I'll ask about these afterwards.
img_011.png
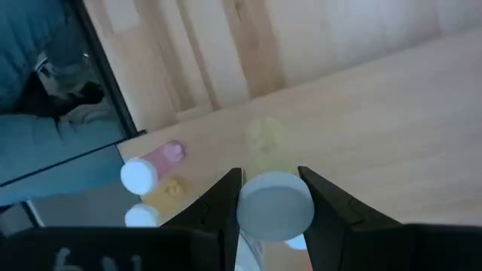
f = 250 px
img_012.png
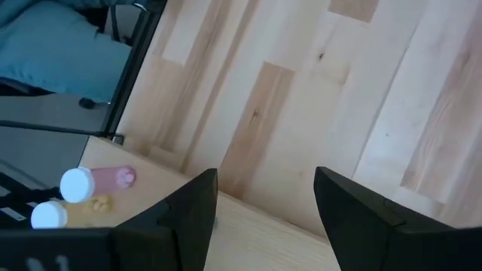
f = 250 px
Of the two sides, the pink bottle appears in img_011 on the left.
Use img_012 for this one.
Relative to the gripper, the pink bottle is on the left.
